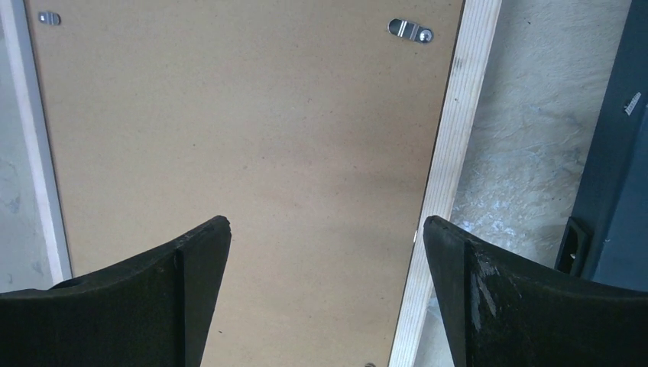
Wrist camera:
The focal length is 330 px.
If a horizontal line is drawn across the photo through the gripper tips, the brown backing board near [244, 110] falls above it.
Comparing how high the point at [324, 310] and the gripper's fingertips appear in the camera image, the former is lower.
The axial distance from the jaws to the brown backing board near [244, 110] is 97 mm.
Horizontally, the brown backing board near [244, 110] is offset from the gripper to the left.
